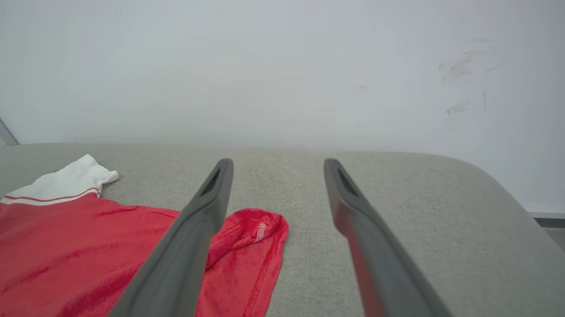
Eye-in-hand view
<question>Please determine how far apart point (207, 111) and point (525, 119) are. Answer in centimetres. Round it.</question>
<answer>75 cm</answer>
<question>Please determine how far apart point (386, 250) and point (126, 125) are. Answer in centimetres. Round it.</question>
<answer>77 cm</answer>
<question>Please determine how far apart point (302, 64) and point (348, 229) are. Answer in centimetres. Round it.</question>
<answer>48 cm</answer>
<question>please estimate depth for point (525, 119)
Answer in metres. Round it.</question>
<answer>0.50 m</answer>
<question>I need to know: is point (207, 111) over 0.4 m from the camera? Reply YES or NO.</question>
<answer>YES</answer>
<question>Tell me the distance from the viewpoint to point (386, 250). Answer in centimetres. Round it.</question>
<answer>6 cm</answer>
